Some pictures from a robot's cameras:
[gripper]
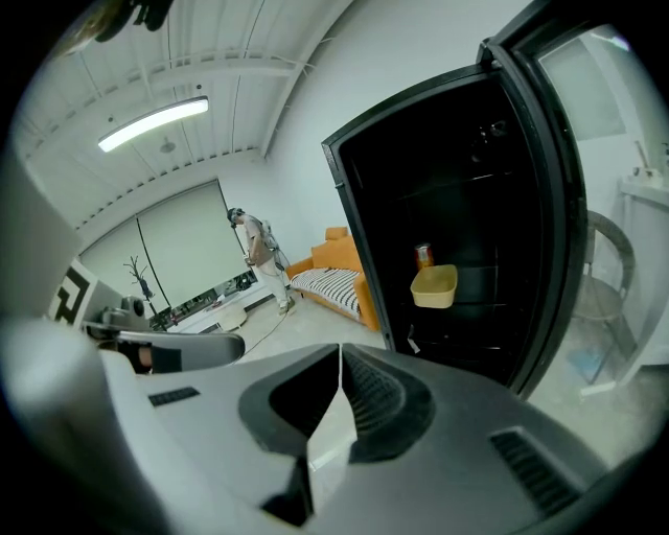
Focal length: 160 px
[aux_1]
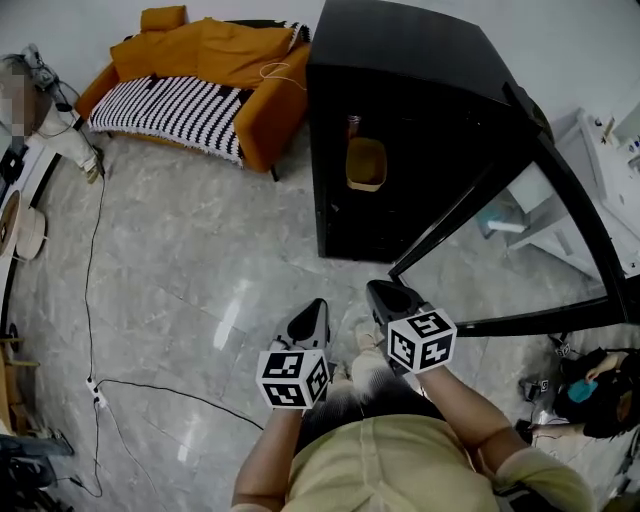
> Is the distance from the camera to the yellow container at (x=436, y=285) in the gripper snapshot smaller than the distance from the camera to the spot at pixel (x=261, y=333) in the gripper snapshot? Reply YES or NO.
YES
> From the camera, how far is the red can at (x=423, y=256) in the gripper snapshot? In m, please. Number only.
0.46
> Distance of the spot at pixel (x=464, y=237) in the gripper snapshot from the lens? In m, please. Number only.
0.41
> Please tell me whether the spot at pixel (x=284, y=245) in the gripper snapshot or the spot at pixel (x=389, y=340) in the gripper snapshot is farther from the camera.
spot at pixel (x=284, y=245) in the gripper snapshot
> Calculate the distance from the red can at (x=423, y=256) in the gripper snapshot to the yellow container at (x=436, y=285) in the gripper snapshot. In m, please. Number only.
0.10
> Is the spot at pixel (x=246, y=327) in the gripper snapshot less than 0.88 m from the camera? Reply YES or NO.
NO
